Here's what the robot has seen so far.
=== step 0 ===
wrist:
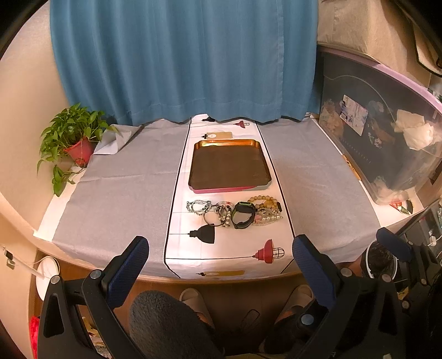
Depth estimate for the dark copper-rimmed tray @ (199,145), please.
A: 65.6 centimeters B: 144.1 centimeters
A
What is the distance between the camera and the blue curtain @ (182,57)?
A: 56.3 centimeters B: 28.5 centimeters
A
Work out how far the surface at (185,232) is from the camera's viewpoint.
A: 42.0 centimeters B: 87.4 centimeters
A
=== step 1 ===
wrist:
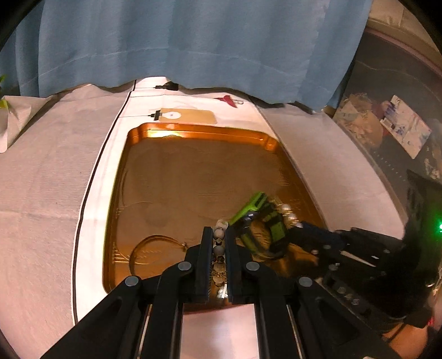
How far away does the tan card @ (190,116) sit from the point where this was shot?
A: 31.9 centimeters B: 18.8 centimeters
A
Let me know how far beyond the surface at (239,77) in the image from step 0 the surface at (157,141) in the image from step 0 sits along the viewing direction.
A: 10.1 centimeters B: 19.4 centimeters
A
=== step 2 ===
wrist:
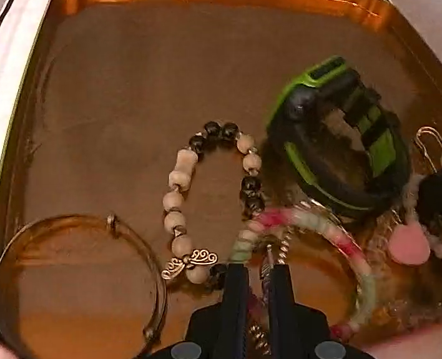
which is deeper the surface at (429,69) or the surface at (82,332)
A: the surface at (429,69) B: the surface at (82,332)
A
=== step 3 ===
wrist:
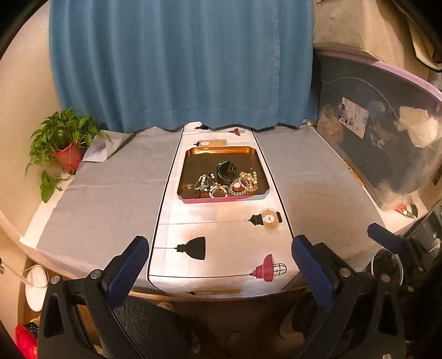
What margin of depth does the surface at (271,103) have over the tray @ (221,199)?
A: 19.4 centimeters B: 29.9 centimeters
A
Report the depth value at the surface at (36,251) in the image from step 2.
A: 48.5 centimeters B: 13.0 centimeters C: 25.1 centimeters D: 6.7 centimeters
B
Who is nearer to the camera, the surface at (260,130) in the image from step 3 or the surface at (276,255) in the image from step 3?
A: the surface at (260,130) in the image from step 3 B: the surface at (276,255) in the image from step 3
B
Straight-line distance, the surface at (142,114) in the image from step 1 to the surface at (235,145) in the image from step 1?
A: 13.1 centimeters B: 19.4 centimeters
B
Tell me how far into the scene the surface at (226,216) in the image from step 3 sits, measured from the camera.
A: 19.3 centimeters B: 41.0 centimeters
B
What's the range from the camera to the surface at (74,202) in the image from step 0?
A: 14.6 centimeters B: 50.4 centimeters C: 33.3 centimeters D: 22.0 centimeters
B
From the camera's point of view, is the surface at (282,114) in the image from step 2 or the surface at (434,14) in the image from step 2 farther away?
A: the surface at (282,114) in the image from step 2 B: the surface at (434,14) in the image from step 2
B
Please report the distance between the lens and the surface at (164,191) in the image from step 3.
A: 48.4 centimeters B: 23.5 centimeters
A
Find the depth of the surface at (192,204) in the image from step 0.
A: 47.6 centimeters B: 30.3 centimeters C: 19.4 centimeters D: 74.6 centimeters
A
